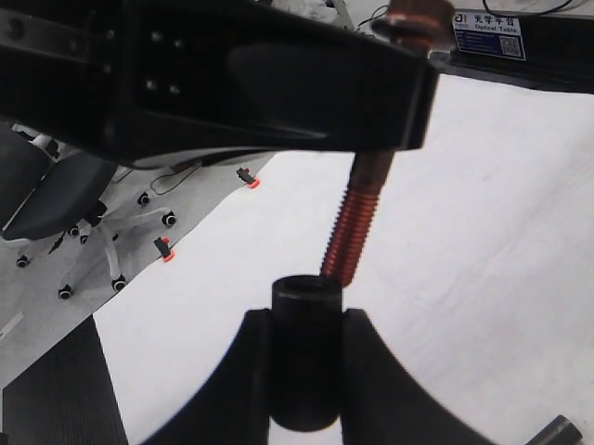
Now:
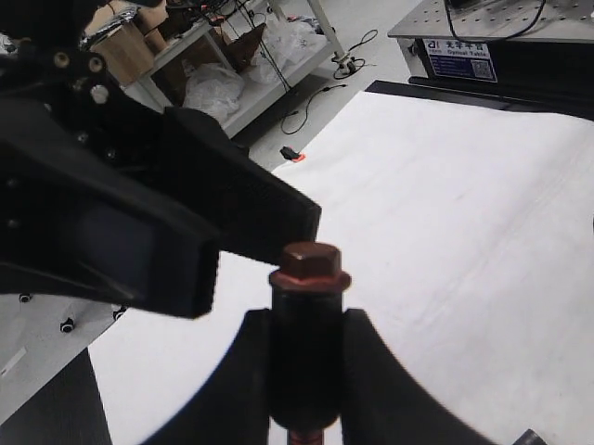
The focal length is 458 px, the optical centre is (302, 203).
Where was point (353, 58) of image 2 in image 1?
[363, 34]
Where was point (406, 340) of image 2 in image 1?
[428, 321]
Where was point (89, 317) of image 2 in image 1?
[88, 285]
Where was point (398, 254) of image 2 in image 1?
[420, 233]
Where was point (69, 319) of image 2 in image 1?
[67, 286]
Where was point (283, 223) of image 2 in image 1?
moved
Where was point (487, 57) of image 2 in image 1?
[518, 33]
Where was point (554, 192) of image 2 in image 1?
[588, 175]
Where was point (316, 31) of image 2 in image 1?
[327, 3]
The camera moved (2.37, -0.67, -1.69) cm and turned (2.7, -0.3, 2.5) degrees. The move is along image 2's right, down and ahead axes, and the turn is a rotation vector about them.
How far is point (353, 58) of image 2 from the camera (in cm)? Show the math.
Same point in image 1: (363, 34)
Lens distortion: small
Without the rotation = (363, 34) rotated by (-2.7, 0.3, -2.5) degrees = (358, 56)
Parallax in x = 358 − 353 = 5 px, too small to triangulate
Depth ≈ 247.4 cm
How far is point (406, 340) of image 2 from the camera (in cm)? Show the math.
Same point in image 1: (428, 321)
Lens distortion: small
Without the rotation = (428, 321) rotated by (-2.7, 0.3, -2.5) degrees = (438, 339)
Parallax in x = 438 − 406 = 32 px
Pixels from centre = 438 − 302 = 136 px
Depth = (focal length × move right − pixels from centre × move ahead) / parallax = (458 × 2.37 − 136 × (-1.69)) / 32 = (1085.46 − (-229.84)) / 32 = 1315.3 / 32 = 41.1 cm
